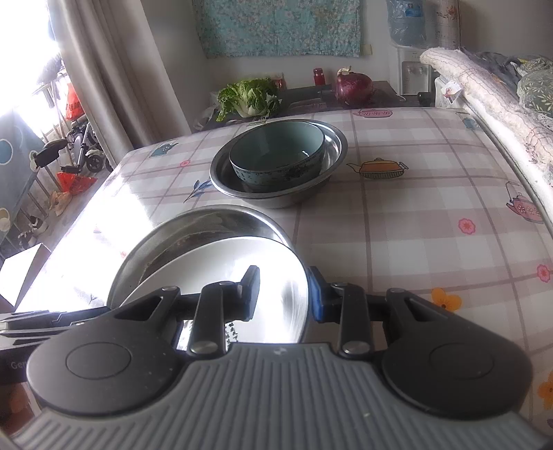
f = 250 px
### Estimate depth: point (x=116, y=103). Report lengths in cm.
128.8

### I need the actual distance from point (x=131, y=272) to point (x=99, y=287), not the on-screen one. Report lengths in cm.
11.6

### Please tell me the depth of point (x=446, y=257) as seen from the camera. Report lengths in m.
0.203

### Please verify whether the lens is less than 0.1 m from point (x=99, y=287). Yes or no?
No

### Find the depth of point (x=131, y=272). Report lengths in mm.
217

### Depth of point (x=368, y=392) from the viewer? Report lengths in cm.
4.0

